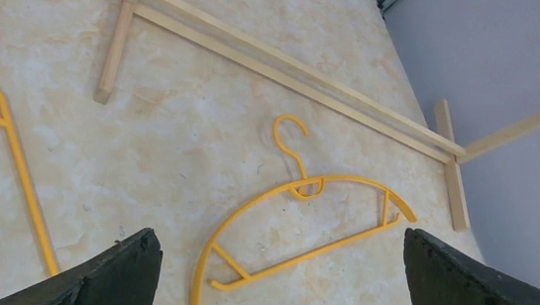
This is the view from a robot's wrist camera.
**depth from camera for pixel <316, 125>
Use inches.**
24.5 in

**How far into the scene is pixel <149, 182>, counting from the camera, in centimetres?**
43.7 cm

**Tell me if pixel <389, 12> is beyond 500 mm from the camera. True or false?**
true

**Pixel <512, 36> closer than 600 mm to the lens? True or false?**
false

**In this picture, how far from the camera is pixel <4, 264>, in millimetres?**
336 mm

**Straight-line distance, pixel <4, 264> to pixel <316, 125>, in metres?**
0.419 m

